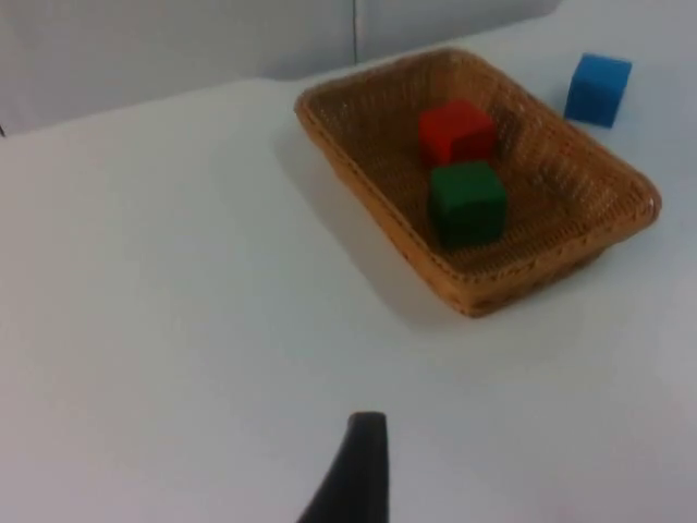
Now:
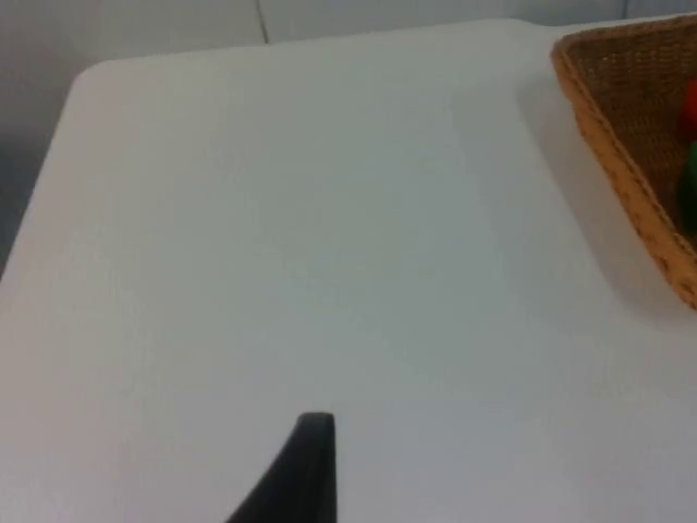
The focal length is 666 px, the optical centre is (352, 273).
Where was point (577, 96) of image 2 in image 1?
[325, 144]
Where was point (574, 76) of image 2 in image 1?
[319, 127]
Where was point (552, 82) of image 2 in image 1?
[303, 132]
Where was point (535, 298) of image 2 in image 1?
[329, 339]
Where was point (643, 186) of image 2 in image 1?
[397, 218]
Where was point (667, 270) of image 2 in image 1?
[435, 287]
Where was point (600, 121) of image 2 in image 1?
[349, 164]
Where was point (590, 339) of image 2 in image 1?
[385, 366]
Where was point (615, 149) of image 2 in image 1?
[368, 188]
